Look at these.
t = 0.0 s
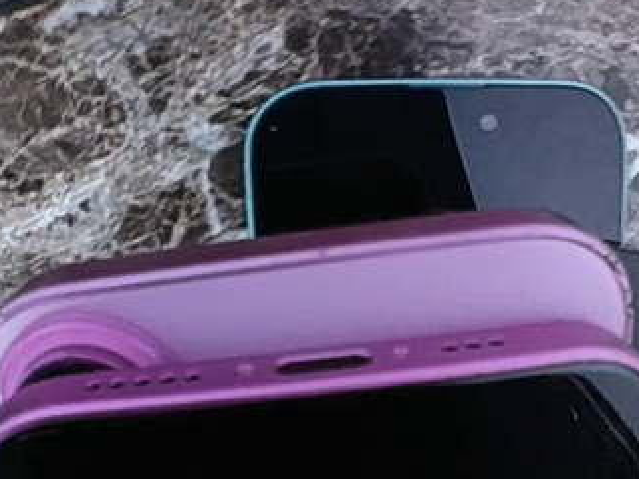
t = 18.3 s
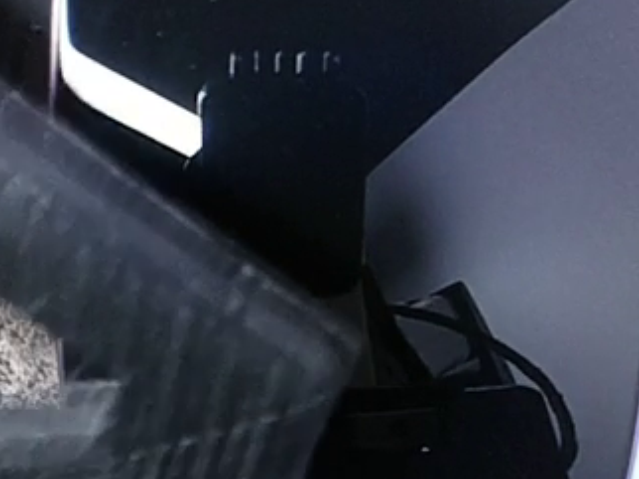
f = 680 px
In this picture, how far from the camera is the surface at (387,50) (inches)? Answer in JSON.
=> {"estimate_in": 2.7}
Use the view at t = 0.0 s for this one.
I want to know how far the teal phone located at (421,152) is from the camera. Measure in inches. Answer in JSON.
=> {"estimate_in": 4.6}
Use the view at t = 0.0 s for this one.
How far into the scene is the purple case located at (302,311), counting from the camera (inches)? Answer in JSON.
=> {"estimate_in": 2.6}
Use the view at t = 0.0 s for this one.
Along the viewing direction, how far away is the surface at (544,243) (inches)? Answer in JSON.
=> {"estimate_in": 2.6}
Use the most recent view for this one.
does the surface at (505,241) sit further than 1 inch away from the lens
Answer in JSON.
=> {"estimate": true}
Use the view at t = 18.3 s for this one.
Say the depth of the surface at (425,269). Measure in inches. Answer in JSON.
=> {"estimate_in": 2.8}
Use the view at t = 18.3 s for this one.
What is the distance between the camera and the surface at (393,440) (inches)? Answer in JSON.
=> {"estimate_in": 2.8}
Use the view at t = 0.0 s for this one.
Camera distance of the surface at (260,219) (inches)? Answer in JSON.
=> {"estimate_in": 4.6}
